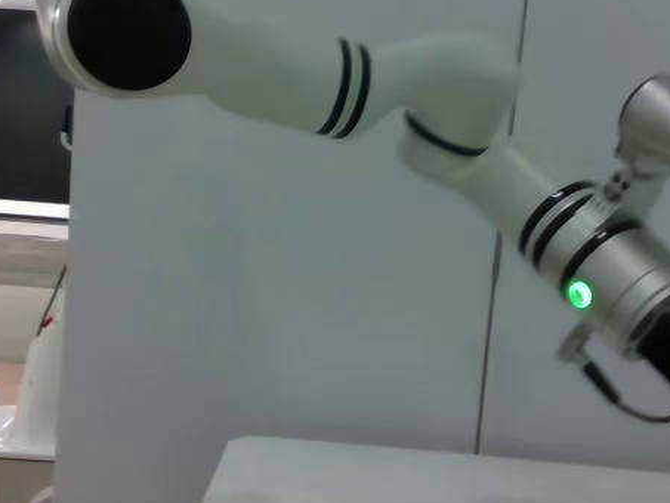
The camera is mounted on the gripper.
Which sits in front relative to the camera, the spot at pixel column 197, row 431 or the spot at pixel column 241, row 90? Answer: the spot at pixel column 241, row 90
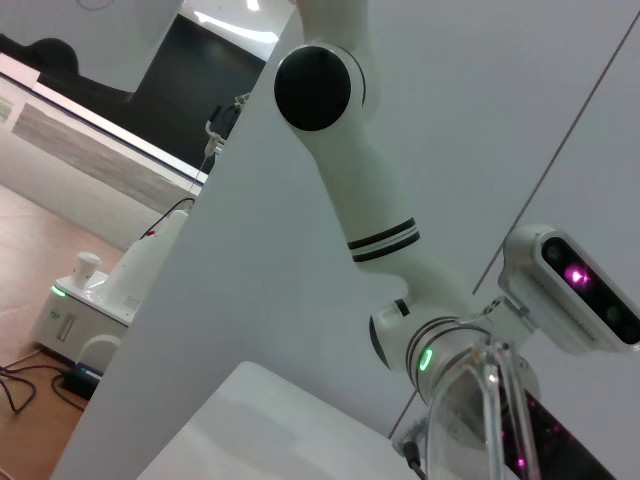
Which sits in front relative to the camera, the spot at pixel column 118, row 325 or the spot at pixel column 103, row 419? Answer: the spot at pixel column 103, row 419
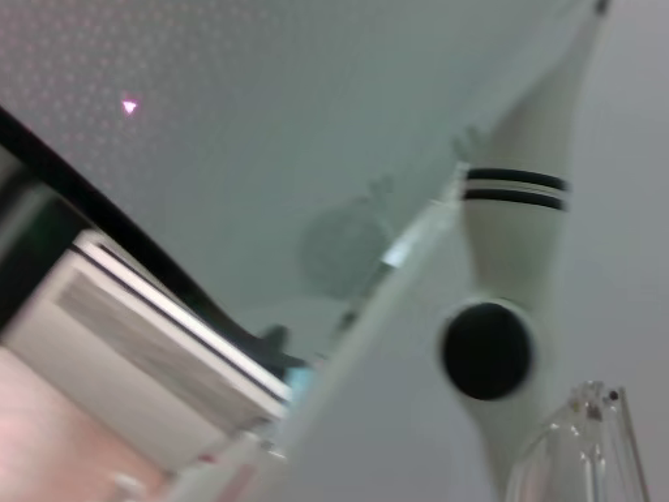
Which sits in front relative to the camera, the spot at pixel column 642, row 249 or the spot at pixel column 48, row 460? Answer: the spot at pixel column 642, row 249
